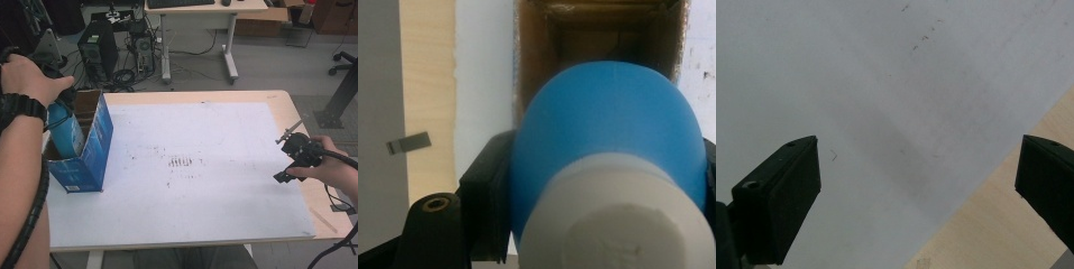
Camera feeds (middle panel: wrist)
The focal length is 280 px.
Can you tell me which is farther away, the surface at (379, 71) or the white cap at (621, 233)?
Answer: the surface at (379, 71)
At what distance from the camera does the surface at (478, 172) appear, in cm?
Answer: 7.9 cm
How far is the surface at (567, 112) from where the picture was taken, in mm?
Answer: 77 mm
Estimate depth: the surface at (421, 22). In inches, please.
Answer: 14.8 in
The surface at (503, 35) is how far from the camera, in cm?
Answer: 34.8 cm
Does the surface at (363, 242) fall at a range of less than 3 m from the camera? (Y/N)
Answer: Y
